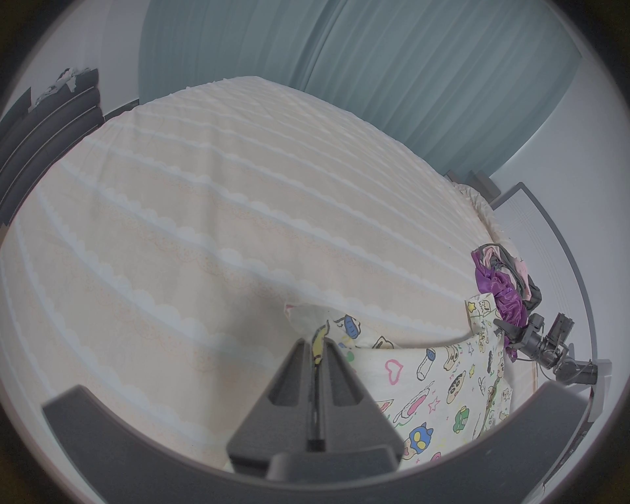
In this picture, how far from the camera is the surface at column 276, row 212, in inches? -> 8.5 inches
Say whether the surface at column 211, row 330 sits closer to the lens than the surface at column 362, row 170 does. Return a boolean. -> true
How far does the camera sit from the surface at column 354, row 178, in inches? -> 13.7 inches
